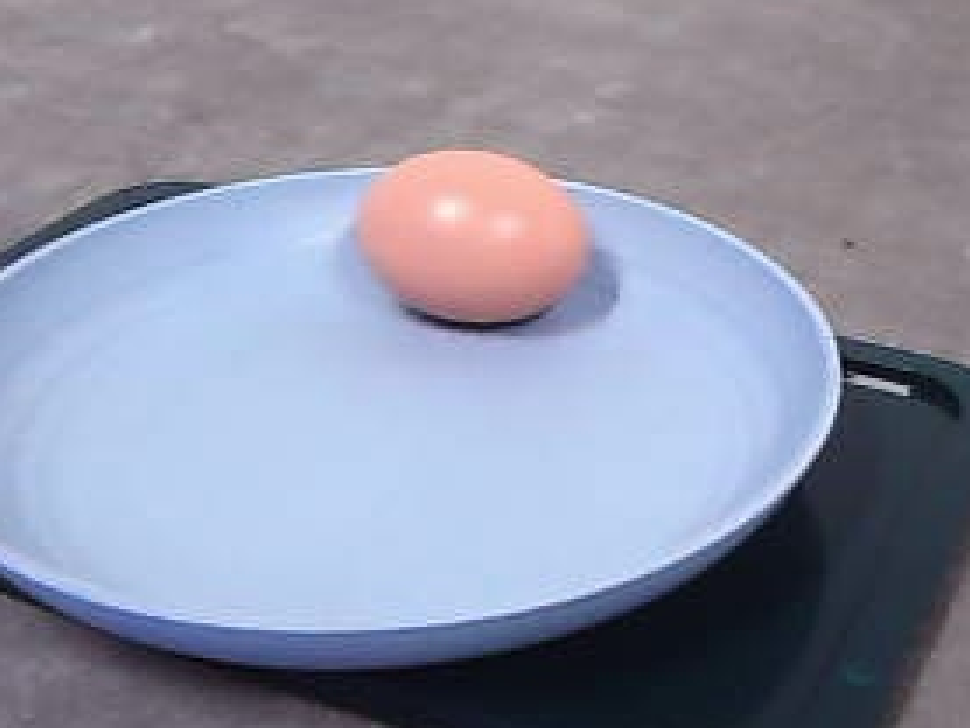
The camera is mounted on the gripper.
Q: How wide is the pinkish-brown egg where the fingers would close on it?
A: Around 0.057 m across.
Q: Can you tell me which is farther away, the black tray or the pinkish-brown egg?
A: The farther one is the pinkish-brown egg.
Q: Find the depth of the light blue plate.
A: Roughly 0.364 m.
